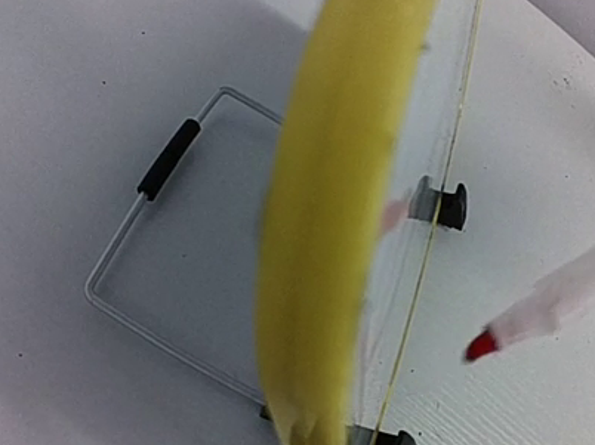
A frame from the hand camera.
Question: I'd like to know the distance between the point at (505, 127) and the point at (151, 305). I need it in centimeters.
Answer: 31.7

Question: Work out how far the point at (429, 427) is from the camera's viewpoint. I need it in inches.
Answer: 9.3

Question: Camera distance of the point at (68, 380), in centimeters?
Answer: 19.9

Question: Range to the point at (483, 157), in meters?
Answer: 0.362

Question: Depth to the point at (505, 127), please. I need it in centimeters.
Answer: 39.4

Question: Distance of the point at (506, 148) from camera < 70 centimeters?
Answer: yes

